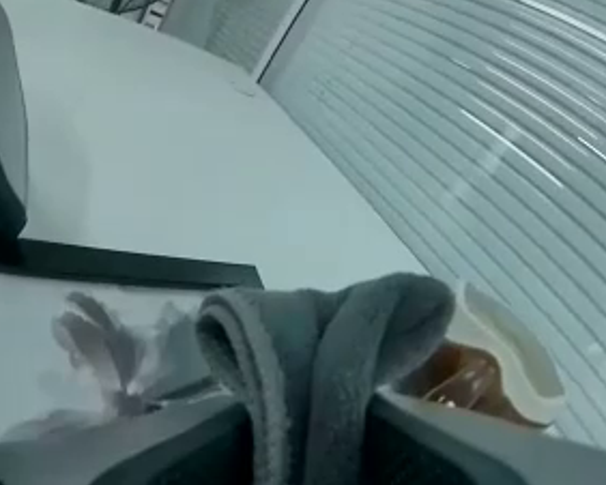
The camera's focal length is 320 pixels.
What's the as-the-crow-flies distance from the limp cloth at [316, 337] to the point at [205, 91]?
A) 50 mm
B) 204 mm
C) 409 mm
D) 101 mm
C) 409 mm

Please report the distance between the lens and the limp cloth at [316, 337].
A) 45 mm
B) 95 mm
B) 95 mm

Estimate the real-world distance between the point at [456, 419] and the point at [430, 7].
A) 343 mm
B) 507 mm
B) 507 mm

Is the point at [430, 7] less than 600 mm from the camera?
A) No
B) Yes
B) Yes

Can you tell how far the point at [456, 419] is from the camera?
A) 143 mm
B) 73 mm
B) 73 mm

